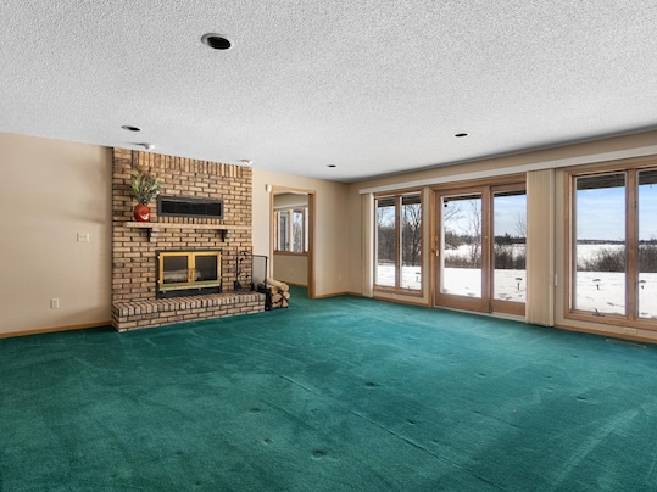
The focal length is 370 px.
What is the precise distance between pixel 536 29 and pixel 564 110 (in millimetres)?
1769

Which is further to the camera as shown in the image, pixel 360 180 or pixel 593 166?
pixel 360 180

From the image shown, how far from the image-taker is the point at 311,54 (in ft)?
8.43

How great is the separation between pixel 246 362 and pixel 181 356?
730mm

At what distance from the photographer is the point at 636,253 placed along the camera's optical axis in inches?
183

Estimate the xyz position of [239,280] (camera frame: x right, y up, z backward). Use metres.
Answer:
(-1.56, -0.60, -6.40)

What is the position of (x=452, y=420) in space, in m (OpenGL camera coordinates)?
(0.82, -1.15, -2.46)

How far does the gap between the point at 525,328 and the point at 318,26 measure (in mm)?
4677

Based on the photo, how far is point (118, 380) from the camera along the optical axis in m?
3.07

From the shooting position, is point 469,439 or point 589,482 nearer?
point 589,482

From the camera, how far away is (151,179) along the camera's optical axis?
17.2ft

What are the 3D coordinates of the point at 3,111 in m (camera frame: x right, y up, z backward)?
(-3.32, 1.37, -3.68)

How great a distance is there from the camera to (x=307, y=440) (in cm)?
220

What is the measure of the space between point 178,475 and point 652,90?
4556 millimetres

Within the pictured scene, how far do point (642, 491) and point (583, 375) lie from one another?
1.68 metres

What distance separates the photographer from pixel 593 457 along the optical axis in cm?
208

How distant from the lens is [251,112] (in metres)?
3.73

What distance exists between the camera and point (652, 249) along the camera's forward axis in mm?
4564

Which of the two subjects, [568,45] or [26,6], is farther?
[568,45]

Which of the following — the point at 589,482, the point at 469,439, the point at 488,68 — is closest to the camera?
the point at 589,482

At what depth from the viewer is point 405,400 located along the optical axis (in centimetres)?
276

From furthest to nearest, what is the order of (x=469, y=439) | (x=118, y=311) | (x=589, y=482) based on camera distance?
(x=118, y=311)
(x=469, y=439)
(x=589, y=482)

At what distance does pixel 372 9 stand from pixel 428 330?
12.7 feet
